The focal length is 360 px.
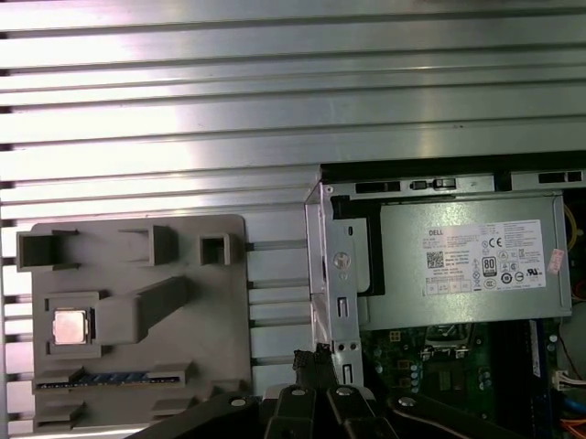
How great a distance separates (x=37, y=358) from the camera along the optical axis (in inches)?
14.28

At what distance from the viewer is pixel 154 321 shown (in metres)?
0.276

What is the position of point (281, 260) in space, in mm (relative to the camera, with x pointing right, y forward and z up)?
(-12, 380, -38)

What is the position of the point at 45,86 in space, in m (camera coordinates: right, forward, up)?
(-0.264, 0.382, 0.147)

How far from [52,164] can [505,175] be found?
1.368 ft

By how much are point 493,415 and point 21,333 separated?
1.614 ft

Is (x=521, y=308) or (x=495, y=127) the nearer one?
(x=521, y=308)

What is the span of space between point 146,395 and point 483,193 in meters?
0.359

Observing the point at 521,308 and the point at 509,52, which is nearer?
the point at 521,308

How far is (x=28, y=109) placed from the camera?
38.2cm

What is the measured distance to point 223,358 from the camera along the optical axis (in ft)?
1.212

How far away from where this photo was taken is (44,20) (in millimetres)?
383

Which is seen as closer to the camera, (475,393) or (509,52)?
(475,393)

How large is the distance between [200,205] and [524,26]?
0.404 metres

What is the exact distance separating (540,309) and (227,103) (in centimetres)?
33.1

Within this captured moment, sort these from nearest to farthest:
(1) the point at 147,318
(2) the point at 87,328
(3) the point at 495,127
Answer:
(1) the point at 147,318, (2) the point at 87,328, (3) the point at 495,127

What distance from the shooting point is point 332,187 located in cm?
21.4

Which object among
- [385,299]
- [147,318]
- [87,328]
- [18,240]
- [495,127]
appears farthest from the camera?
[495,127]

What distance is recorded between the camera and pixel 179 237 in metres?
0.374

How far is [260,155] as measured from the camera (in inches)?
15.11

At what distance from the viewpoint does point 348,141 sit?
0.387 meters

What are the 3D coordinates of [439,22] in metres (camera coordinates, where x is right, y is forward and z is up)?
(0.160, 0.394, 0.222)

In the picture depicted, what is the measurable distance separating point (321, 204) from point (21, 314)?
0.355 meters
